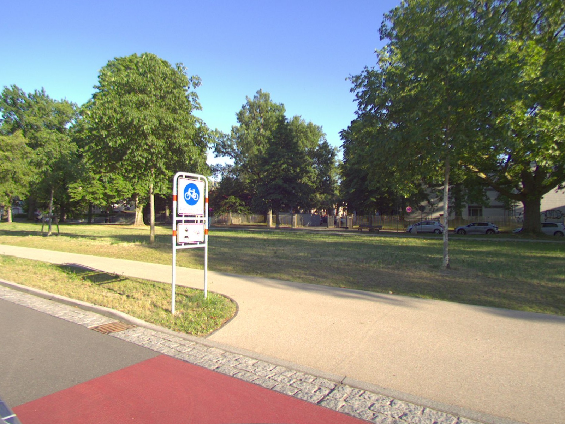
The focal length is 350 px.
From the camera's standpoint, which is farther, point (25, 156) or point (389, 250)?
point (25, 156)

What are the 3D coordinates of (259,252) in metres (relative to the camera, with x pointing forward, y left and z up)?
(15.00, 1.01, -1.67)

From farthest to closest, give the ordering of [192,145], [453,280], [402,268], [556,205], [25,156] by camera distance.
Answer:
[556,205] > [25,156] > [192,145] > [402,268] > [453,280]

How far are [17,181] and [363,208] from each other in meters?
45.5

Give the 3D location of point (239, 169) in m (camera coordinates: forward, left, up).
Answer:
(53.90, 6.69, 6.42)

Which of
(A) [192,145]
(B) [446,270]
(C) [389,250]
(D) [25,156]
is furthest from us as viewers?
(D) [25,156]

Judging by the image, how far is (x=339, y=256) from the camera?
13319 mm

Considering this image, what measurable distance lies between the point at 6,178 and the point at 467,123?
5798 cm

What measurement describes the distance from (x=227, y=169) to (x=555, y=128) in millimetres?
49539

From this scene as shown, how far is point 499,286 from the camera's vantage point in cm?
730

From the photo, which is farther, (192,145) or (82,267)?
(192,145)

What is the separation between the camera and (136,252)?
527 inches

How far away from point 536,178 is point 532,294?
76.0 ft

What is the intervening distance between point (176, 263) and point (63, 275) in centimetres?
317

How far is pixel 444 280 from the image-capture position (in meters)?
7.96

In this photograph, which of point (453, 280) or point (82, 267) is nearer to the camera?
point (453, 280)

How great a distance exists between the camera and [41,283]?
849 cm

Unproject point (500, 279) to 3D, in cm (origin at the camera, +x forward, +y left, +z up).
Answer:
(812, -480, -145)

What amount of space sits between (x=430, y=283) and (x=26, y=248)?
1797cm

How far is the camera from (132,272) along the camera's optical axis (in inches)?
389

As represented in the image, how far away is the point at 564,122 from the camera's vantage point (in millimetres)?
15974

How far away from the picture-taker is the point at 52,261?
12.4 meters

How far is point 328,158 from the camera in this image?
5885cm
